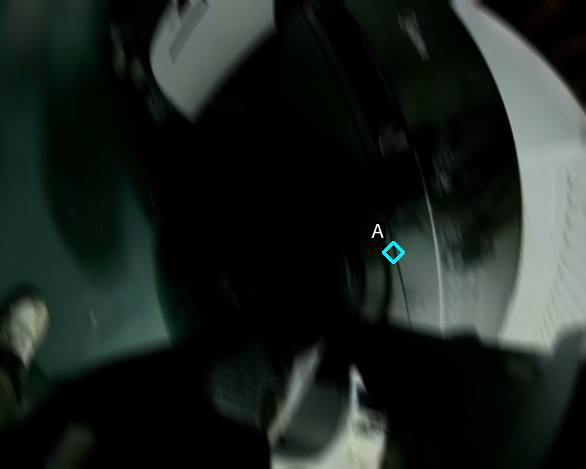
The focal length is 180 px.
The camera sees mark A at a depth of 0.174 m.
